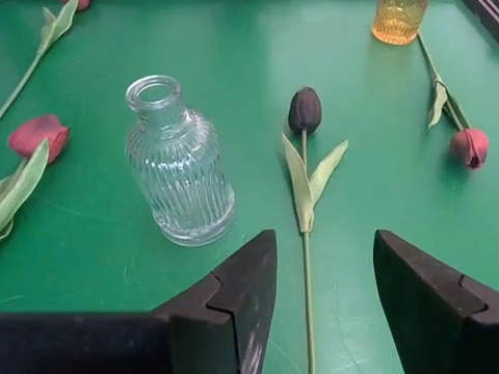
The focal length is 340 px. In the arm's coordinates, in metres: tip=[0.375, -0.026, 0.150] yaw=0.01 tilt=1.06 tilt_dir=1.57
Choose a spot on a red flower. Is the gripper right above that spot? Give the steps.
Red flower: pixel (44, 128)
Going straight down, the gripper lands at: (304, 359)
Error right in the picture ≈ -0.229 m
Error up in the picture ≈ 0.173 m
Picture right, in the arm's axes = (cos(yaw), sin(yaw)) = (cos(0.01), sin(0.01)) = (1.000, 0.010)
Picture up, in the arm's axes = (-sin(yaw), cos(yaw)) = (-0.010, 1.000)
Move = error right × picture right + error up × picture up = -0.229 × (1.000, 0.010) + 0.173 × (-0.010, 1.000) = (-0.231, 0.171) m
New position = tip + move = (0.375, -0.026) + (-0.231, 0.171) = (0.144, 0.145) m
Length of the move = √((-0.231)² + 0.171²) = 0.287 m
Lined up (within 0.02 m)? 0.287 ≥ 0.02, so no
